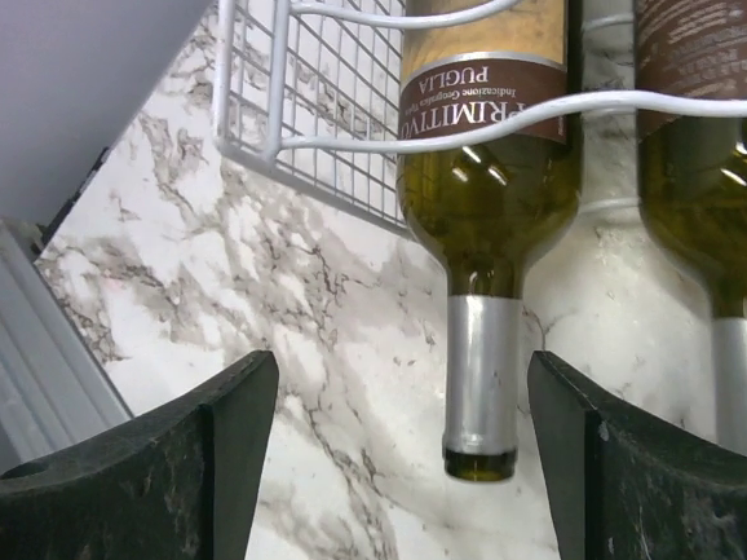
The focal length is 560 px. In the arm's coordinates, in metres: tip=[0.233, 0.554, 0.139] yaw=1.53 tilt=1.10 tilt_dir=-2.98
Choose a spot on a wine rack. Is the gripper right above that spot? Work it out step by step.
Wine rack: pixel (337, 96)
Where the gripper would land: (474, 373)
Offset right in the picture ~ -0.079 m
Offset up in the picture ~ 0.145 m
Picture right, in the arm's axes = (cos(yaw), sin(yaw)) = (cos(1.53), sin(1.53)) = (0.041, 0.999)
Picture up, in the arm's axes = (-sin(yaw), cos(yaw)) = (-0.999, 0.041)
Move = offset right * picture right + offset up * picture up = -0.079 * (0.041, 0.999) + 0.145 * (-0.999, 0.041) = (-0.148, -0.073) m
Goal = tip + move = (0.233, 0.554) + (-0.148, -0.073) = (0.085, 0.481) m
Length of the move = sqrt((-0.148)**2 + (-0.073)**2) = 0.165 m
Lined up (within 0.02 m)? 0.165 >= 0.02, so no
